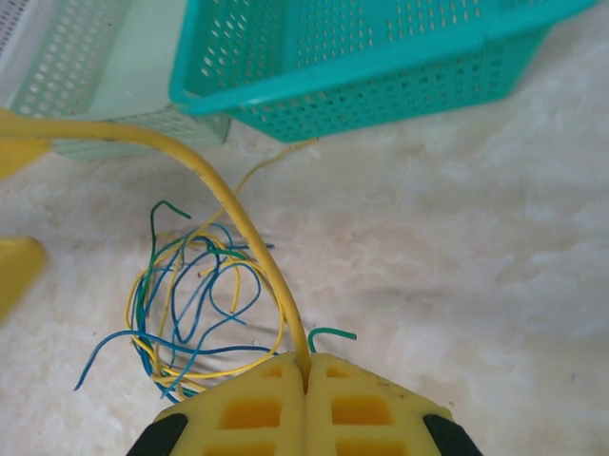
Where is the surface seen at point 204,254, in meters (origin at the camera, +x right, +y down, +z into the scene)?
(-0.089, 0.020, 0.332)

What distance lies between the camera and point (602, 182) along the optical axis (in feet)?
0.755

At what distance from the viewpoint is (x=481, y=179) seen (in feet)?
0.854

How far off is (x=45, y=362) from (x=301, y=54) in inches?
15.48

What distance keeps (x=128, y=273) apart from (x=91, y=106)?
262 millimetres

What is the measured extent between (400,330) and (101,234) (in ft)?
1.067

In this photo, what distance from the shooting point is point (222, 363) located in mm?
289

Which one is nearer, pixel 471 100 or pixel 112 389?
pixel 471 100

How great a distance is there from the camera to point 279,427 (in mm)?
61

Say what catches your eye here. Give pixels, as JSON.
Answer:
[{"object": "yellow cable", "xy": [249, 223]}]

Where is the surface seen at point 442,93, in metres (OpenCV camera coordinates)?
(0.094, -0.095, 0.255)

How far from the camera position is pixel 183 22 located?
28.1 centimetres

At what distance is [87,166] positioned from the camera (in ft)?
1.481

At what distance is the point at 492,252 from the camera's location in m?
0.241

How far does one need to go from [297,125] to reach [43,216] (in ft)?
1.169

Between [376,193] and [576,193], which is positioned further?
[376,193]

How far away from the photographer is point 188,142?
37.1 cm

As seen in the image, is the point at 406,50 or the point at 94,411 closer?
the point at 406,50
